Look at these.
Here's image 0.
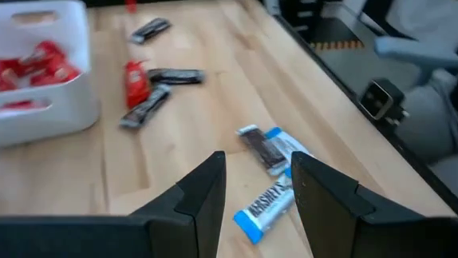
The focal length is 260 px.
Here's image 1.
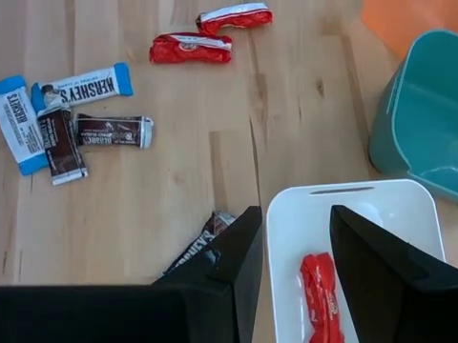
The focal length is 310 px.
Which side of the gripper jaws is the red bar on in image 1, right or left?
right

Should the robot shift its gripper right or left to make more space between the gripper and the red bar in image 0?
right

